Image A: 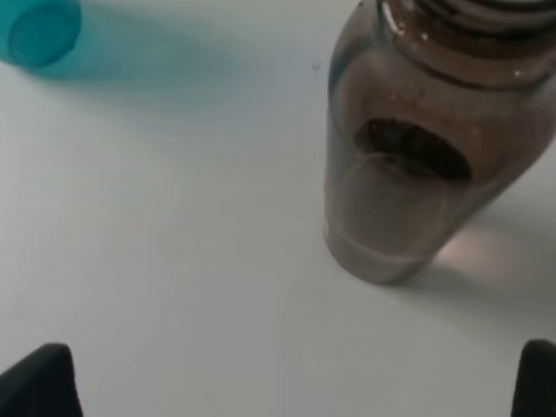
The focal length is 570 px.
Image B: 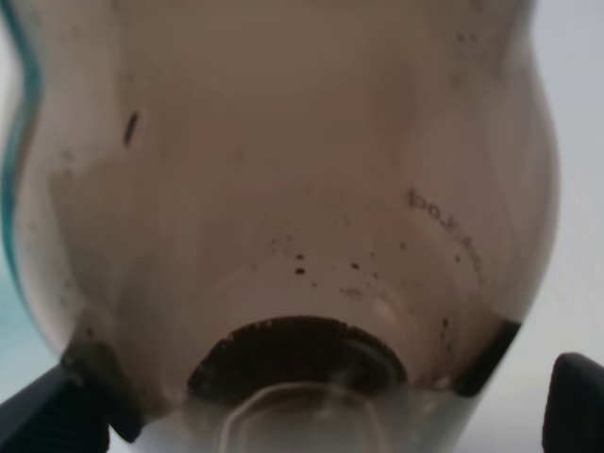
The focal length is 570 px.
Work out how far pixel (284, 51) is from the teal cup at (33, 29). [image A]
14.1 cm

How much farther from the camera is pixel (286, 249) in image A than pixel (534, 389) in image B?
8.7 cm

